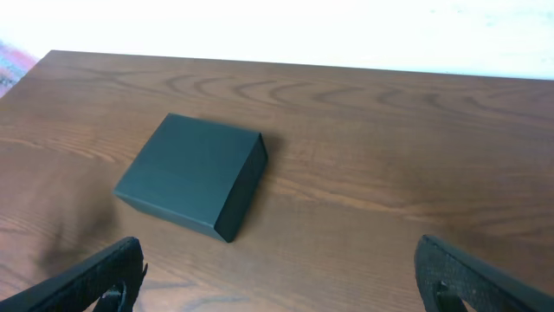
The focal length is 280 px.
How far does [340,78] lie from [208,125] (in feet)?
1.076

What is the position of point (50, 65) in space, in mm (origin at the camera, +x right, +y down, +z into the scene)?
(-700, -279, 870)

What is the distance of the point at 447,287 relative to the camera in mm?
79

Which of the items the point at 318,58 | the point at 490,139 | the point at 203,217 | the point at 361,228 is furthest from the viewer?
the point at 318,58

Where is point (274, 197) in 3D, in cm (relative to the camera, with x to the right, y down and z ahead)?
(0.1, 7.7, 51.1)

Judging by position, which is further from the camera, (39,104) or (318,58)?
(39,104)

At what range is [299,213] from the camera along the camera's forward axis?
488 mm

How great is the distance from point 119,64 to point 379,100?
0.724 m

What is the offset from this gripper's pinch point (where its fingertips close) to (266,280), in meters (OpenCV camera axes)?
(-0.013, 0.161, 0.343)

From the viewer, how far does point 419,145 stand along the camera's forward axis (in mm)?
523

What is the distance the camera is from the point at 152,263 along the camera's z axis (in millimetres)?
479

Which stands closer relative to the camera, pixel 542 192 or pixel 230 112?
pixel 542 192

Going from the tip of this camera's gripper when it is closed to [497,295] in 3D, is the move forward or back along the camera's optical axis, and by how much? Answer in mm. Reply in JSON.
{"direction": "back", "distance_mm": 34}

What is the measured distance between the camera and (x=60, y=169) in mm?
629

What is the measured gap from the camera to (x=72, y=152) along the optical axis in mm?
651

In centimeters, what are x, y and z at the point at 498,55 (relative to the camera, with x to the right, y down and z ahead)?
(44.1, -19.6, 54.8)

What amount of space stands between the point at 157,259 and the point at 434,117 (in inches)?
22.82

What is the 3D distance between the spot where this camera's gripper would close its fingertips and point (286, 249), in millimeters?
384

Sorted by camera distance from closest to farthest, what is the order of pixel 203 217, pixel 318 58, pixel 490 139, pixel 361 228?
1. pixel 203 217
2. pixel 361 228
3. pixel 490 139
4. pixel 318 58

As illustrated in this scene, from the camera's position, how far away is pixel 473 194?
1.501ft

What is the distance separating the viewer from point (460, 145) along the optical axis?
51.0 cm

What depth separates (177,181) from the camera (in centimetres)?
45.4

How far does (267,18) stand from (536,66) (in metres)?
0.551

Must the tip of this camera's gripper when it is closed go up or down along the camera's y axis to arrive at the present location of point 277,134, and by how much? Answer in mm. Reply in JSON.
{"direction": "up", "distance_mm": 76}

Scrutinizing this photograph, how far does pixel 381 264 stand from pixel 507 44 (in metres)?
0.481

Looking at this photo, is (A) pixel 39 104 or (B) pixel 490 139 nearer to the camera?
(B) pixel 490 139

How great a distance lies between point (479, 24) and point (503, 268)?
1.387 ft
